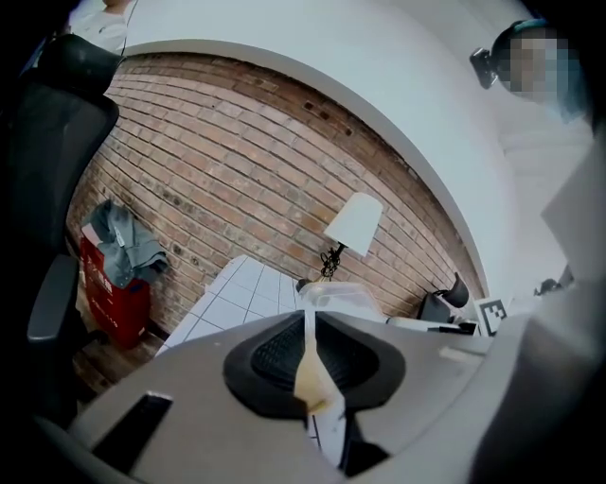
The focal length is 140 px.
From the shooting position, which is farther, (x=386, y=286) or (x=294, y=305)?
(x=386, y=286)

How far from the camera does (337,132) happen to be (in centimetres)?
48.6

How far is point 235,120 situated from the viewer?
42.0 centimetres

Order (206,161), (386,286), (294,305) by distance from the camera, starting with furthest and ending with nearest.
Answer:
(386,286), (206,161), (294,305)

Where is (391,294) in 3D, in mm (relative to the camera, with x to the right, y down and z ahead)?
(470, 287, 678)

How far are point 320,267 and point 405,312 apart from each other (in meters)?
0.681

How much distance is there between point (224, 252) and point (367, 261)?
0.603 metres

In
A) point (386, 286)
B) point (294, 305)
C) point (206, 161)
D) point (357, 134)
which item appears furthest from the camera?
point (386, 286)

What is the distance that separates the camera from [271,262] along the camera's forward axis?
1.786 feet

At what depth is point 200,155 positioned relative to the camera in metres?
0.425

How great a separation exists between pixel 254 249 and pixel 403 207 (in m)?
0.693

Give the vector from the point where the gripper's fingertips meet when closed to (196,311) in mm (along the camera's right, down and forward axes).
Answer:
(-182, 60, 75)

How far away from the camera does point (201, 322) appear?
0.172 metres

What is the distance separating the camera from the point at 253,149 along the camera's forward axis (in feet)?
1.496

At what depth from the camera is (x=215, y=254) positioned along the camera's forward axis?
0.504 meters

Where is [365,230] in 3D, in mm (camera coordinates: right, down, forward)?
(186, -34, 412)

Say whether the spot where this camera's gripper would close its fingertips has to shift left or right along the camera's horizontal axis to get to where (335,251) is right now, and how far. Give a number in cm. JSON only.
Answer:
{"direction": "right", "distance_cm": 9.7}

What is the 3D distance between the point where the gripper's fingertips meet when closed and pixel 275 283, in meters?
0.348

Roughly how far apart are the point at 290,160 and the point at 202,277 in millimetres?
584

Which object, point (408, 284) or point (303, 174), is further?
point (408, 284)

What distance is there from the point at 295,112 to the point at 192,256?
27.70 inches

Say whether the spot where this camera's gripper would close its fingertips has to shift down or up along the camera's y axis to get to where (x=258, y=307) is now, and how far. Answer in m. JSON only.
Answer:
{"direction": "down", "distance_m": 0.091}

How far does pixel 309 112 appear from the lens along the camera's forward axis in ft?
1.488

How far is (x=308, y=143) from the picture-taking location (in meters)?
0.480

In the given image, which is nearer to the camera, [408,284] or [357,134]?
[357,134]

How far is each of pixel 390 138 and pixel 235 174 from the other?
2.029 feet

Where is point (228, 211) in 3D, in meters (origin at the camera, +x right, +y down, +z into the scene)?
(-0.278, -0.111, 0.484)
